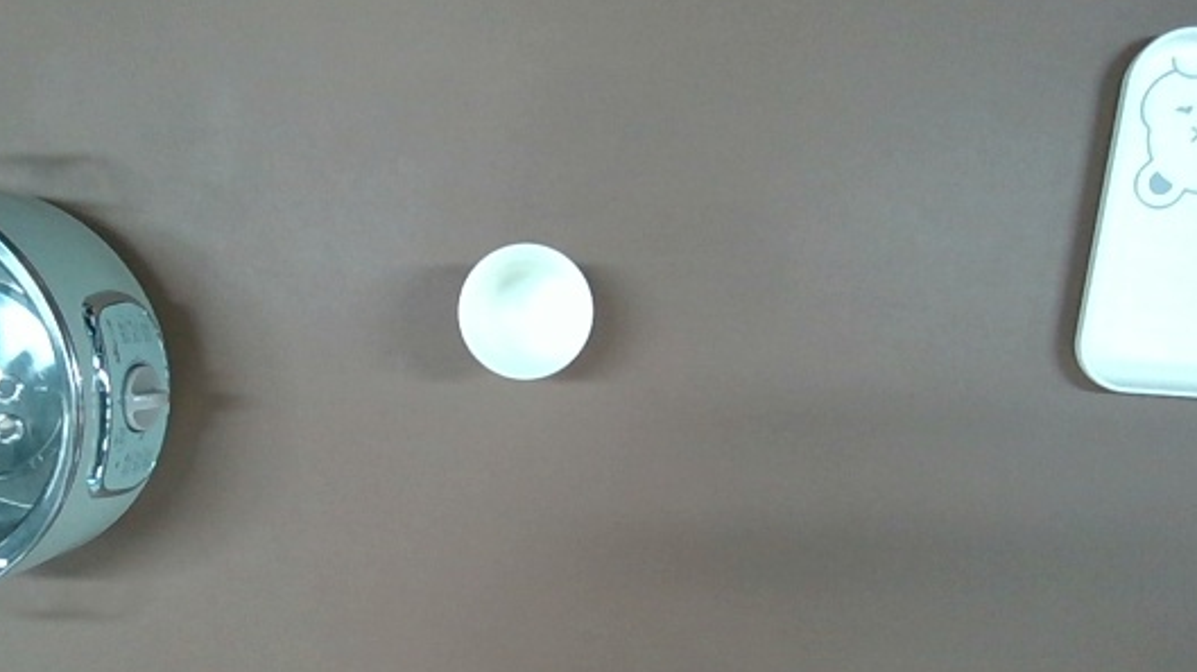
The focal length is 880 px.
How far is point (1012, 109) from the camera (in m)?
0.548
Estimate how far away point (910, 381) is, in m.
0.579
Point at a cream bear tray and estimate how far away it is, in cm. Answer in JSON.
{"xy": [1141, 326], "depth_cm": 55.6}
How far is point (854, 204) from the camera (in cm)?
56.3
